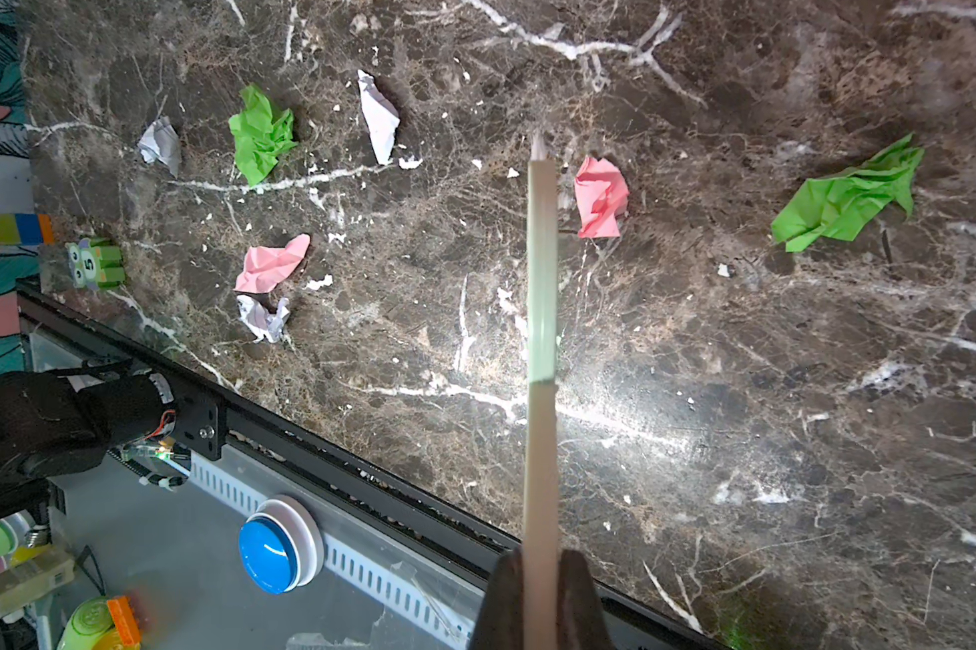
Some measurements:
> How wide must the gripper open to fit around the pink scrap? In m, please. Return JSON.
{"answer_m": 0.032}
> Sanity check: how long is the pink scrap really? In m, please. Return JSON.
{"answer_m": 0.048}
